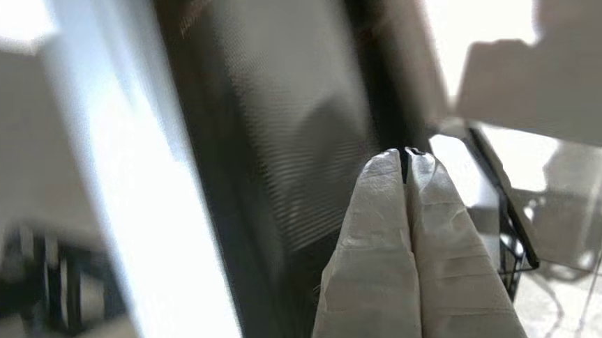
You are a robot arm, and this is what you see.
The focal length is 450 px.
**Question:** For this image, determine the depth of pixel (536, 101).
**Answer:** It's about 31.7 cm away.

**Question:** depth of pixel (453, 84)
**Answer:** Somewhere near 34.5 cm.

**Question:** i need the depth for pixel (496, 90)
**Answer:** Close to 33.0 cm.

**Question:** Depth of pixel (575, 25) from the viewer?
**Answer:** It's roughly 29.9 cm from the lens.

